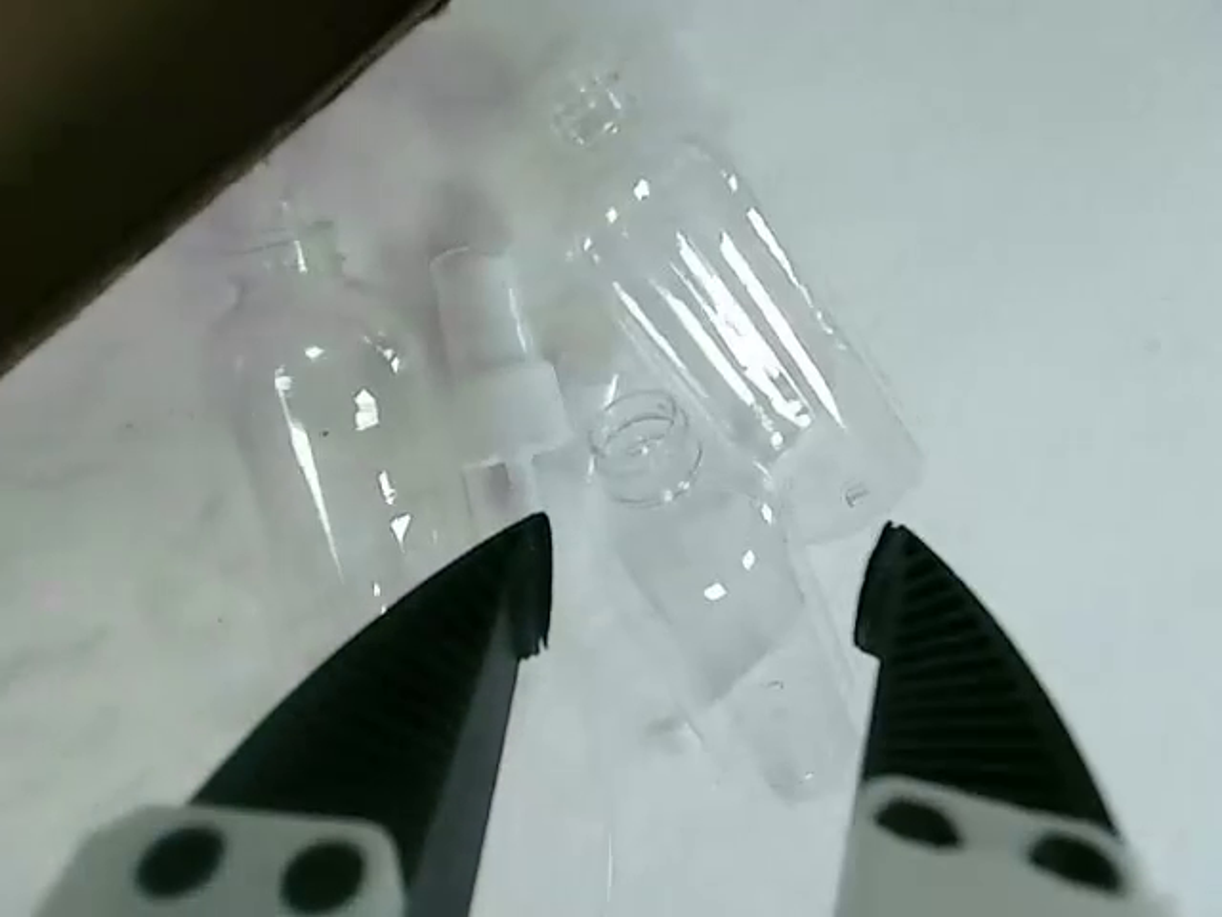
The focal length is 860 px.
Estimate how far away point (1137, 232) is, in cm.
26.0
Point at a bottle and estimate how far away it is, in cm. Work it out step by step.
Pixel: (701, 545)
Edge pixels: (659, 620), (789, 564)
Size in pixels = sqrt((789 - 659)**2 + (620 - 564)**2) = 142 px
Actual size ~ 4.1 cm
Depth = focal length * actual size / size in pixels = 860 * 4.1 / 142 = 24.8 cm
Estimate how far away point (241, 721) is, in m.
0.196
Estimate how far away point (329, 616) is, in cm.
19.7
